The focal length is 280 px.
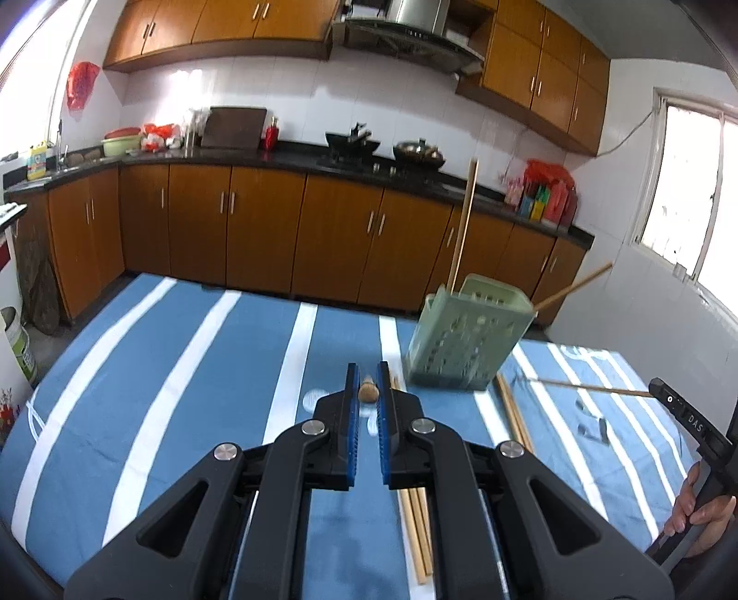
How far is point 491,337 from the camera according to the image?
1.053 feet

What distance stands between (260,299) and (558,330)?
2.174 metres

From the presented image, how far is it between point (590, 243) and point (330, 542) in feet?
7.325

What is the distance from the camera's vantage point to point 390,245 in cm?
146.3

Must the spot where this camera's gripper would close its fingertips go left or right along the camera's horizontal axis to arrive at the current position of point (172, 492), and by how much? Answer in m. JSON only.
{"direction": "left", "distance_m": 0.048}

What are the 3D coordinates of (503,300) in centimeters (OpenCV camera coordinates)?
(18.3, 0.1, 35.5)

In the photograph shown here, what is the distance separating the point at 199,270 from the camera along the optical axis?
1398 mm

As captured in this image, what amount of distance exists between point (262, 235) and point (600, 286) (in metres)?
2.143

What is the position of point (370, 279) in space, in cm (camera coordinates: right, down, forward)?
(1.0, -10.7, 155.5)

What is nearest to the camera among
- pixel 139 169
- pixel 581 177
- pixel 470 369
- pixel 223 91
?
pixel 470 369

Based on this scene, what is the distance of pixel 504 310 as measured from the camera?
299 mm

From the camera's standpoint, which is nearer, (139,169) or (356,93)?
(139,169)

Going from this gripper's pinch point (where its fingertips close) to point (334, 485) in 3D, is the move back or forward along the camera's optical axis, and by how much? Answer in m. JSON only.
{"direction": "back", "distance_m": 0.067}

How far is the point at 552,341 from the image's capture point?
1.877 m

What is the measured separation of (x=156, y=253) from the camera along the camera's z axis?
1298 mm

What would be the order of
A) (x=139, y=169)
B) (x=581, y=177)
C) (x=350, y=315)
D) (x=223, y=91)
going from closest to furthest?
(x=350, y=315) → (x=139, y=169) → (x=223, y=91) → (x=581, y=177)

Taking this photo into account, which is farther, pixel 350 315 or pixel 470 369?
pixel 350 315

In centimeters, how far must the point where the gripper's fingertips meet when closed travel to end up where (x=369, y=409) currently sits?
20.3

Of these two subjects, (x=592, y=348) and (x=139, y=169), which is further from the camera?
(x=592, y=348)

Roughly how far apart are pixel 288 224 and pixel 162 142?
1.193 metres

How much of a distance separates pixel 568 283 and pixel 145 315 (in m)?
2.286

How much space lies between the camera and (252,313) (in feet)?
1.339

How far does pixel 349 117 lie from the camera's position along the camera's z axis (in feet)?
5.124

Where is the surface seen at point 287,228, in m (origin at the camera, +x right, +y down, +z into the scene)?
(-0.404, -0.355, 1.349)

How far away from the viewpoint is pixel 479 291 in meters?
0.355

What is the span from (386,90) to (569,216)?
1.582m

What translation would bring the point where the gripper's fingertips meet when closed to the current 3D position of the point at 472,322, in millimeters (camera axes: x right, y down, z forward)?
(118, -8, 178)
